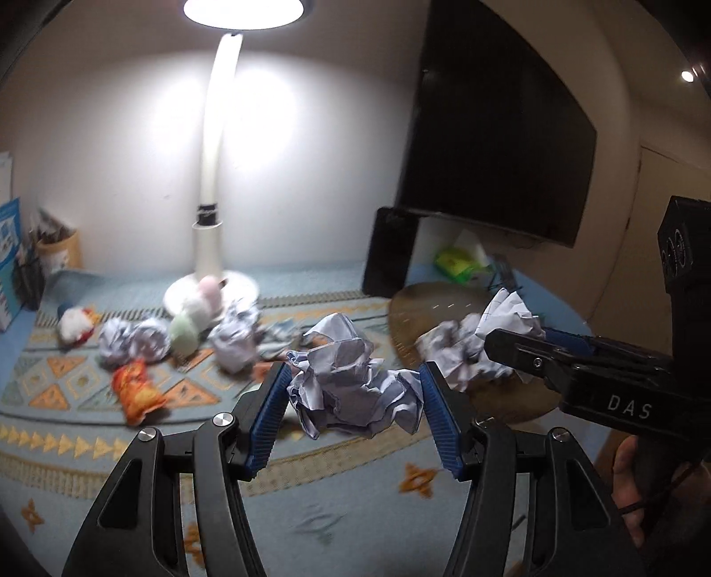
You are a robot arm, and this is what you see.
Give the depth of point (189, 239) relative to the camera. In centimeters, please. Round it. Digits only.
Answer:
41
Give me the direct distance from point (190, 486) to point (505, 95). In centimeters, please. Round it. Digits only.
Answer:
77
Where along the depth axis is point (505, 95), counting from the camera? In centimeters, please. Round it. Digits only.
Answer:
39
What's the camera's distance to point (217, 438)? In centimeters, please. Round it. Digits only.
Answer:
6
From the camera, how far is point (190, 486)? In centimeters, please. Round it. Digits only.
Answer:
15
